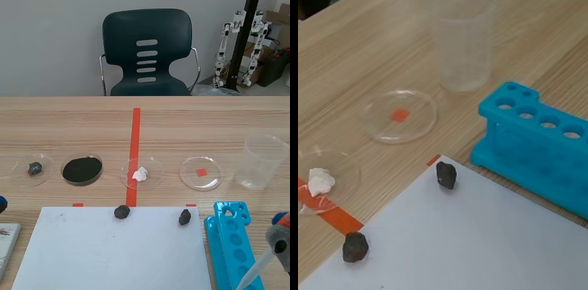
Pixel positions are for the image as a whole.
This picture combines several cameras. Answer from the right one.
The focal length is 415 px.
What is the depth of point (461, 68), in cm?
48.4
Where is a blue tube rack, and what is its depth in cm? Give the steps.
Position in the image: (564, 158)
Endpoints: (537, 195), (575, 115)
Apparent size = √((575 − 537)² + (195 − 115)²) = 89 px
Real size ≈ 8.0 cm
Depth = focal length × real size ÷ apparent size = 415 × 8.0 ÷ 89 = 37.3 cm
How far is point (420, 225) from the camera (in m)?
0.39
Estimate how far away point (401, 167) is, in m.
0.44
